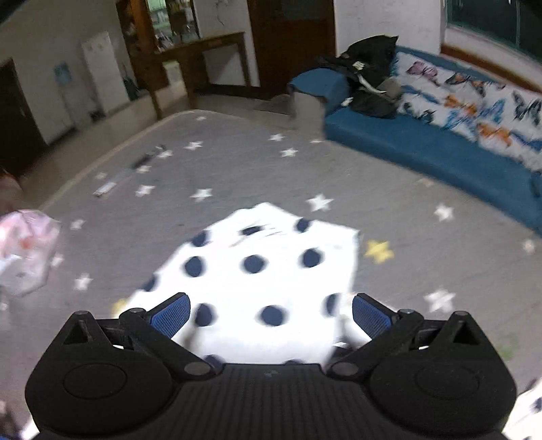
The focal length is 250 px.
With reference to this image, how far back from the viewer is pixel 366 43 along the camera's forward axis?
1212 mm

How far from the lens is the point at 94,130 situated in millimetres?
3031

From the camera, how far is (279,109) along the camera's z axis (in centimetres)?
216.4

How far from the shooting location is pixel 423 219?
0.777 ft

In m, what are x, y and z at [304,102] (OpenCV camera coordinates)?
(0.168, -0.653, 1.119)

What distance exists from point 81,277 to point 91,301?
4.5 cm

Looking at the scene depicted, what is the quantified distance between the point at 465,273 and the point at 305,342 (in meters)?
0.17

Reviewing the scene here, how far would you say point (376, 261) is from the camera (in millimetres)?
212

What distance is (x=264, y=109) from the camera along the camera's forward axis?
7.245ft

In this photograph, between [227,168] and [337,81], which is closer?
[227,168]

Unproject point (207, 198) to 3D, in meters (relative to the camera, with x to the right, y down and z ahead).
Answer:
(-0.076, -0.044, 0.295)

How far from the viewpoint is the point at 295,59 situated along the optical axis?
1.92 meters

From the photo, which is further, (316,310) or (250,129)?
(250,129)

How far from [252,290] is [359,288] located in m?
0.09

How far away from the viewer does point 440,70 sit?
0.99m

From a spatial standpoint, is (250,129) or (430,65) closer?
(250,129)

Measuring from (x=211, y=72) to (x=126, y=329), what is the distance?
127.55 inches

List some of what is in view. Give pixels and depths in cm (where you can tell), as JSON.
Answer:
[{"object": "dotted garment", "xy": [264, 264], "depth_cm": 21.8}, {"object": "blue couch", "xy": [407, 148], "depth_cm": 92.3}, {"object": "pink bag", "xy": [27, 250]}]
